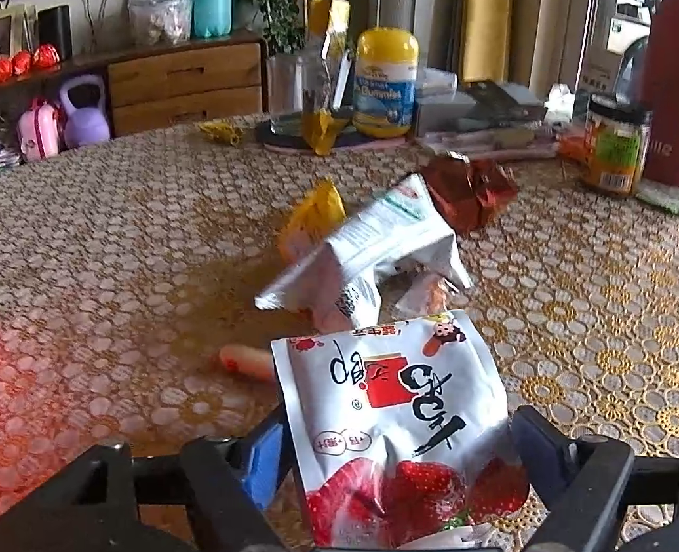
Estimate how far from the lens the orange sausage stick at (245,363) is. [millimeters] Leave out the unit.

217

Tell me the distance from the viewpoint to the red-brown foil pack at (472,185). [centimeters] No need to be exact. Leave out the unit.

29

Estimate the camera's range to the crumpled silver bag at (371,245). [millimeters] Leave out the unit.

217

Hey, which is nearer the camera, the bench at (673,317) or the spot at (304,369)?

spot at (304,369)

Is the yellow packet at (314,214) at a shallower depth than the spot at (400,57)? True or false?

true

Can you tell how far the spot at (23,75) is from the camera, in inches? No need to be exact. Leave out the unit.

51

